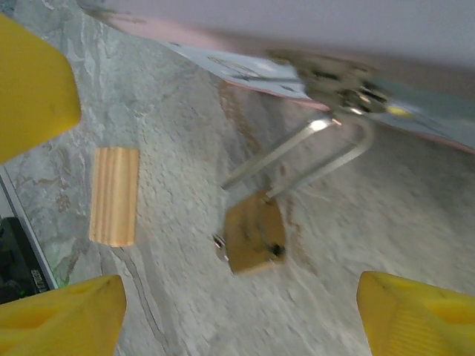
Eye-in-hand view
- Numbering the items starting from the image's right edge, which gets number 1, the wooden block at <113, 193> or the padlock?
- The padlock
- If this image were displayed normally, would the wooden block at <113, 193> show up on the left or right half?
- Left
